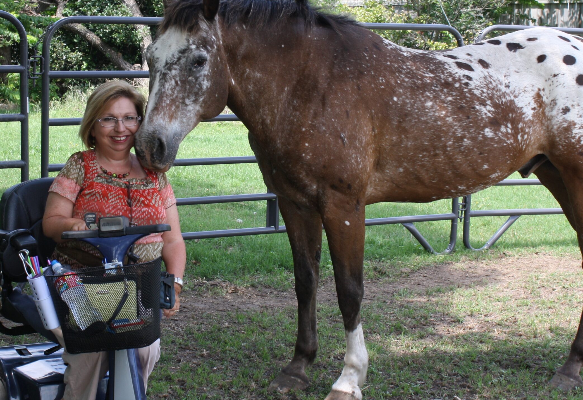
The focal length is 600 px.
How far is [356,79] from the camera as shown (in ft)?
8.97

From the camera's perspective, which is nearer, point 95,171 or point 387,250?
point 95,171

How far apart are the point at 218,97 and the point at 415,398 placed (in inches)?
65.7

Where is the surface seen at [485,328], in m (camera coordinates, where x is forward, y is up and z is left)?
(3.74, -0.80, -1.20)

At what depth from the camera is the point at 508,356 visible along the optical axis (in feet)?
11.0

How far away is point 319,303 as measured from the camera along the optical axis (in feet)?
13.5

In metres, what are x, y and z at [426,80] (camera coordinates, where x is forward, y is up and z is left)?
(2.92, 0.58, -0.66)

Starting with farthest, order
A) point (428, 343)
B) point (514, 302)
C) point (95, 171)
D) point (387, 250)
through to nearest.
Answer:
point (387, 250) > point (514, 302) > point (428, 343) > point (95, 171)

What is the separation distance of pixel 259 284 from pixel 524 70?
2367 mm

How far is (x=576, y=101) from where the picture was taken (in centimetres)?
299

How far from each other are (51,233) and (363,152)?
135 centimetres

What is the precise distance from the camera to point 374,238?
5.51 metres

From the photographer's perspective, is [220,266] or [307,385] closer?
[307,385]

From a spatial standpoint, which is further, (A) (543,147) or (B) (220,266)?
(B) (220,266)

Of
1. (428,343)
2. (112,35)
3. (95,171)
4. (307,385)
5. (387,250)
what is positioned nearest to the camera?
(95,171)

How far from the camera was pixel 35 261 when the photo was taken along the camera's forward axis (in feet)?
6.29

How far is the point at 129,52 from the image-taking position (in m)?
14.9

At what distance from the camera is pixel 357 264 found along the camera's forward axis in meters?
2.79

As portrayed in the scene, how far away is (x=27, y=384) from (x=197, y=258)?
258 centimetres

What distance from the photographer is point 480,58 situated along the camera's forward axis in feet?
10.1

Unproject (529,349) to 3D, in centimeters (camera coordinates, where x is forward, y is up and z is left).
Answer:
(343, -85, -135)

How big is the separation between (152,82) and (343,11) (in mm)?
14635

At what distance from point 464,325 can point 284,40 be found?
2182 millimetres
